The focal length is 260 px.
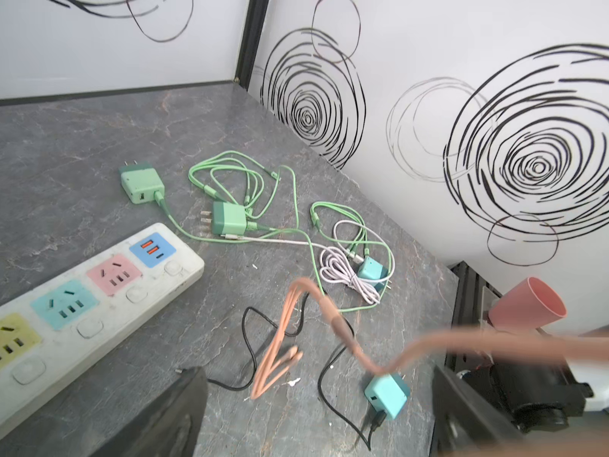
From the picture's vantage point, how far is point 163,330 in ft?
0.935

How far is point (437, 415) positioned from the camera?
86mm

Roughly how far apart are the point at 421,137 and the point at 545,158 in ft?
0.716

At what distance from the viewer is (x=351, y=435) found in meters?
0.290

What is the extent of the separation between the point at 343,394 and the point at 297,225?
0.252 meters

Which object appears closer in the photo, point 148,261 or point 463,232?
point 148,261

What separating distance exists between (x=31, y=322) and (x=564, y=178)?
0.746m

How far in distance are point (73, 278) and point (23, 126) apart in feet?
0.842

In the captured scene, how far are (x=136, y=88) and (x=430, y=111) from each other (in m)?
0.589

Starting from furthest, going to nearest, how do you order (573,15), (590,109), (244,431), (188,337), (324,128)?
(324,128), (590,109), (573,15), (188,337), (244,431)

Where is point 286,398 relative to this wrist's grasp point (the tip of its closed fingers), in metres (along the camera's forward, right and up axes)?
(0.194, -0.025, -0.129)

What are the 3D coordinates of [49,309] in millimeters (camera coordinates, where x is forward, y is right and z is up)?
(236, -221, -66)

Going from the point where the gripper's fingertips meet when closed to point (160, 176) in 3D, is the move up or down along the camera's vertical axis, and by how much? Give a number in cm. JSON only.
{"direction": "up", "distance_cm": 12.4}

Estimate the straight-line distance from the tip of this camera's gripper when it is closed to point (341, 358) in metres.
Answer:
0.274

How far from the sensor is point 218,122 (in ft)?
1.785

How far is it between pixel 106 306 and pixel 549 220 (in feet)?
2.323

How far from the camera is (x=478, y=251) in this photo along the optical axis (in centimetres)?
56.9

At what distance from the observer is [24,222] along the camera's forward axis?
0.977 ft

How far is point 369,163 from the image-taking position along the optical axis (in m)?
0.629

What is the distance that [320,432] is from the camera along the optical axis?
0.923 feet

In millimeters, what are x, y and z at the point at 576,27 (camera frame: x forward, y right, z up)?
(359, 406, 280)

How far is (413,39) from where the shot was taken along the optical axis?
0.479m

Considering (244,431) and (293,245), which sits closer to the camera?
(244,431)

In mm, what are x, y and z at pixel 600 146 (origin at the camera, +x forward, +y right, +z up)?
(393, 490, 127)

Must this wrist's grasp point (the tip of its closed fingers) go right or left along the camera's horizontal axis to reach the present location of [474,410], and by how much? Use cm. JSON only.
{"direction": "right", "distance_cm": 4.1}

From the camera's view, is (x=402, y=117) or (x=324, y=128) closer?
(x=402, y=117)

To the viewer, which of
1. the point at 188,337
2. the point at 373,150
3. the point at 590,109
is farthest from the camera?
the point at 373,150
